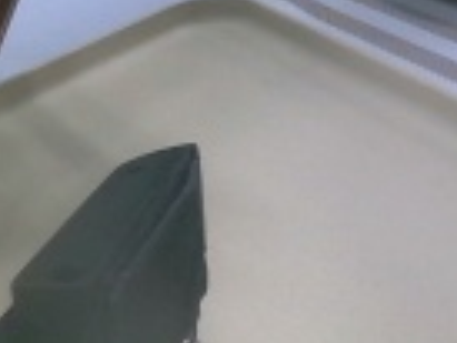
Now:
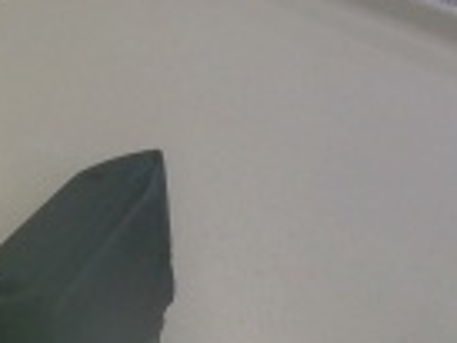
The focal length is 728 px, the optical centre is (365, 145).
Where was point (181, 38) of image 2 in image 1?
[351, 216]
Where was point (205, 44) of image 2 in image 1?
[382, 231]
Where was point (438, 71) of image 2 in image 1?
out of view
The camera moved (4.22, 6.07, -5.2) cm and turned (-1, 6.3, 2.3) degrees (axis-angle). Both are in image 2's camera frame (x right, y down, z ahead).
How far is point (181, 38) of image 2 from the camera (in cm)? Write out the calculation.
Same point in image 1: (351, 216)
Lens distortion: small
With the camera's turn undone = (351, 216) rotated by (1, -6.3, -2.3) degrees = (273, 206)
Disparity in y = 206 − 38 = 168 px
Pixels from centre = 206 − 145 = 61 px
Depth = (focal length × move down − pixels from centre × move ahead) ÷ disparity = (728 × 6.07 − 61 × (-5.2)) ÷ 168 = (4418.96 − (-317.2)) ÷ 168 = 4736.16 ÷ 168 = 28.2 cm
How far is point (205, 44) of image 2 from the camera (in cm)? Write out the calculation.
Same point in image 1: (382, 231)
Lens distortion: small
With the camera's turn undone = (382, 231) rotated by (1, -6.3, -2.3) degrees = (305, 219)
Disparity in y = 219 − 44 = 175 px
Pixels from centre = 219 − 145 = 74 px
Depth = (focal length × move down − pixels from centre × move ahead) ÷ disparity = (728 × 6.07 − 74 × (-5.2)) ÷ 175 = (4418.96 − (-384.8)) ÷ 175 = 4803.76 ÷ 175 = 27.5 cm
